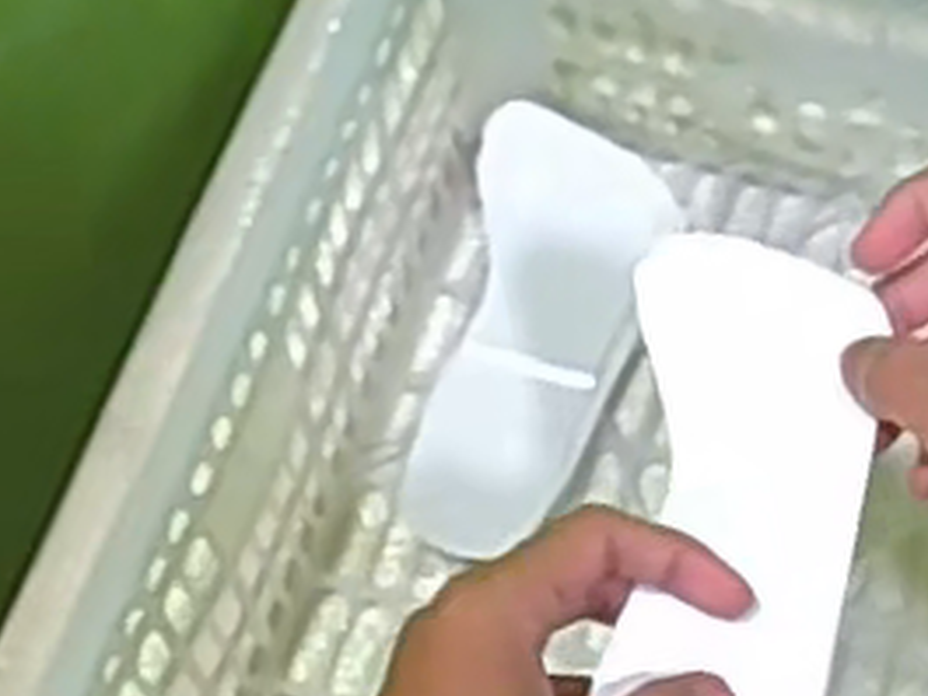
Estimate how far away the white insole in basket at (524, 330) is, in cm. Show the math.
Opposite edges: (586, 126), (488, 559)
Actual size ≈ 16.0 cm
Apparent size = sqrt((586 - 488)^2 + (559 - 126)^2) = 444 px
Focal length ≈ 2000 px
Distance from the camera = focal length * actual size / apparent size = 2000 * 16.0 / 444 = 72.1 cm
